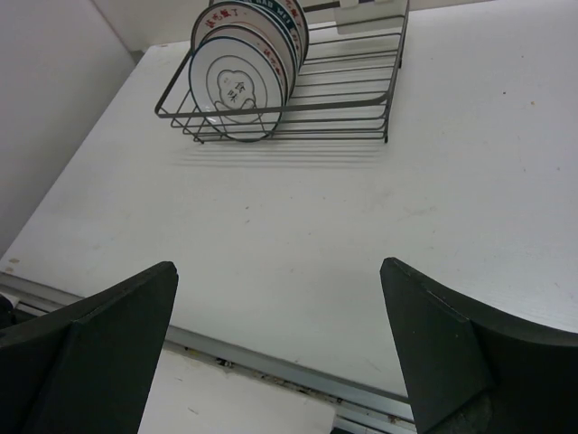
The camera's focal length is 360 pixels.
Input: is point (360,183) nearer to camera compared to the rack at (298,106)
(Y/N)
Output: Y
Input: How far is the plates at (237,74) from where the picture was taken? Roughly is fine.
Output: around 58 cm
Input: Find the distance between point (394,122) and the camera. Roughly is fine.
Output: around 57 cm
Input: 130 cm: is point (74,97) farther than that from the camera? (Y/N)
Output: N
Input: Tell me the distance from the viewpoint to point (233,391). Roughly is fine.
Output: around 44 cm
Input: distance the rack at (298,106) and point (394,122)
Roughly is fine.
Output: around 16 cm
